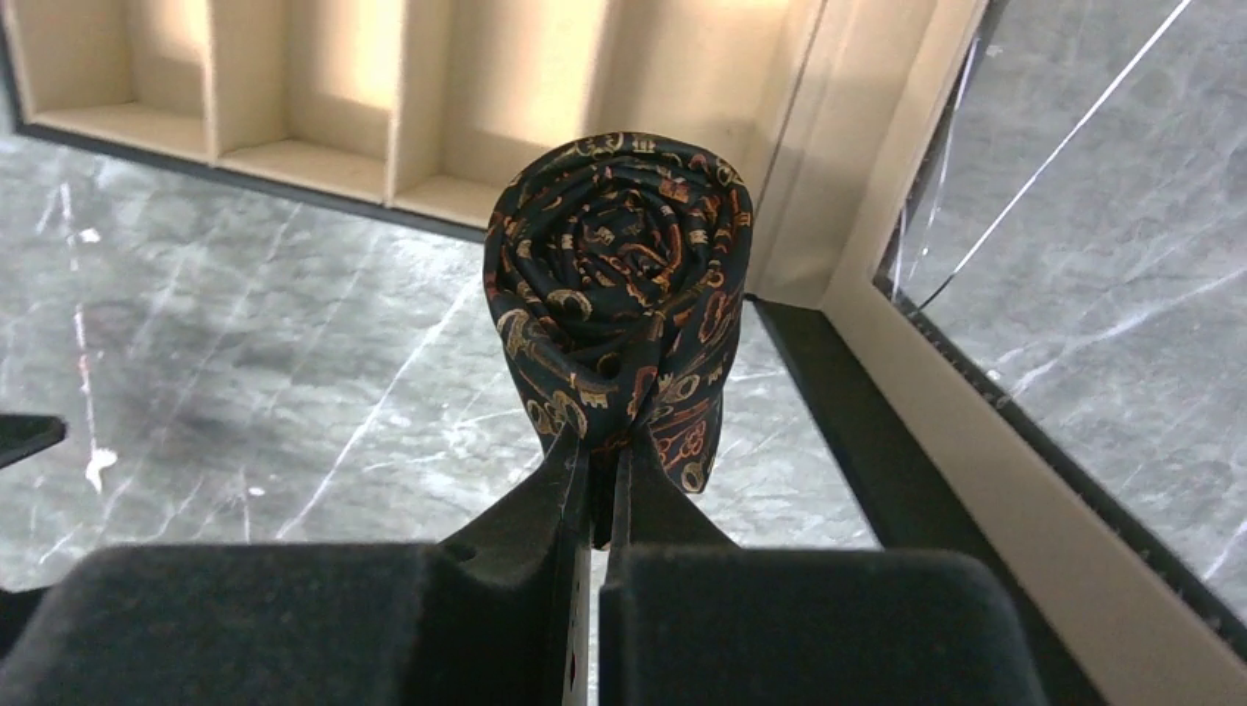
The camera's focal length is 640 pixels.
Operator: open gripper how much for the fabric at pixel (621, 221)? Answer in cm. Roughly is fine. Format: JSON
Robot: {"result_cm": 6}
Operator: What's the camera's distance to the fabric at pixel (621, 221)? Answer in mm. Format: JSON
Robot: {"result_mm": 144}
